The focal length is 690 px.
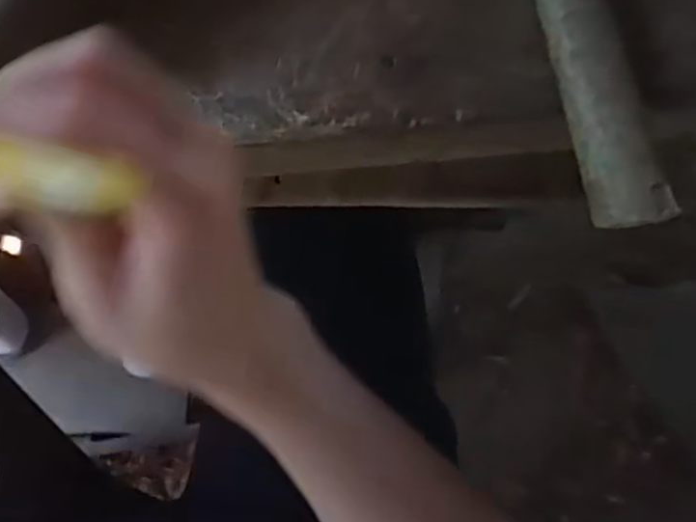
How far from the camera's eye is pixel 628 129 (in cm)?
32.7

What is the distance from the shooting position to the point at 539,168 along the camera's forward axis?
1.469 ft

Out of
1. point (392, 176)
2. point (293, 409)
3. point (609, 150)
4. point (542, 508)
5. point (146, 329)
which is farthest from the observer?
point (542, 508)

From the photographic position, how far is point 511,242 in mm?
1074

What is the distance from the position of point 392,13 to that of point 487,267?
777 millimetres

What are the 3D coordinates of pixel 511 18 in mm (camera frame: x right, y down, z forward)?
(78, -121, 349)

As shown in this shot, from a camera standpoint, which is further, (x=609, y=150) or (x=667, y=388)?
(x=667, y=388)

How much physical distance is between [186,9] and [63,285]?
167 mm

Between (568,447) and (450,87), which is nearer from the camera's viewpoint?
(450,87)

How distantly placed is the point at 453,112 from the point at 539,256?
3.278 ft

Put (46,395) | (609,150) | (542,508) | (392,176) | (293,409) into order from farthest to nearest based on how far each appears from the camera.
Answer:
1. (542,508)
2. (46,395)
3. (392,176)
4. (609,150)
5. (293,409)

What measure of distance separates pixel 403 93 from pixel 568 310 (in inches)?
34.61

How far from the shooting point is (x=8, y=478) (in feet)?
1.571

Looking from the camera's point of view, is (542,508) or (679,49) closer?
(679,49)

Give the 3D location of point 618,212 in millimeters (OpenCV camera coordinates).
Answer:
(111, -25, 330)

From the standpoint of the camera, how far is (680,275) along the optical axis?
1164 millimetres

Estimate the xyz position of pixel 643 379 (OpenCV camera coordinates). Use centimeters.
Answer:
(40.2, 15.3, 114.9)

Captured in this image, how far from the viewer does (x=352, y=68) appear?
1.091 feet

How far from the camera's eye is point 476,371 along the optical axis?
3.565 ft

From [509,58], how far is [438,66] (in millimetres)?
34

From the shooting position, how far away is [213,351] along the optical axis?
232mm

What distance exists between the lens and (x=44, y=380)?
916mm

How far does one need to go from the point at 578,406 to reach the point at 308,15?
36.72 inches
